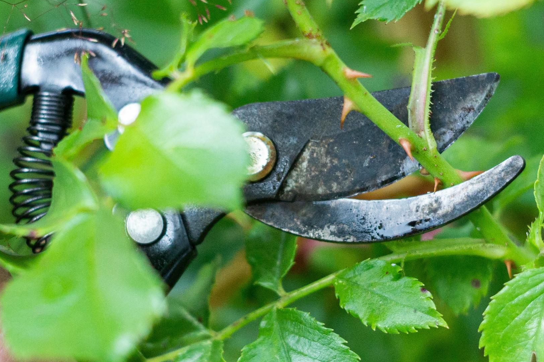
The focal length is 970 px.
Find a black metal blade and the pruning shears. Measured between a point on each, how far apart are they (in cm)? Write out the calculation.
Black metal blade: pixel (386, 211), depth ≈ 18.4 cm
Pruning shears: pixel (276, 145), depth ≈ 19.6 cm
Difference across the image ≈ 2.5 cm
Depth difference = 19.6 - 18.4 = 1.2 cm
Total distance = sqrt(difference across the image^2 + depth difference^2) = sqrt(2.5^2 + 1.2^2) = 2.8 cm
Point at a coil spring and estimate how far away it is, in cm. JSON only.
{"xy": [39, 161], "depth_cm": 20.8}
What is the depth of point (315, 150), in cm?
19.4
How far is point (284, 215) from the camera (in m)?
0.195
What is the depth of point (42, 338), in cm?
12.2
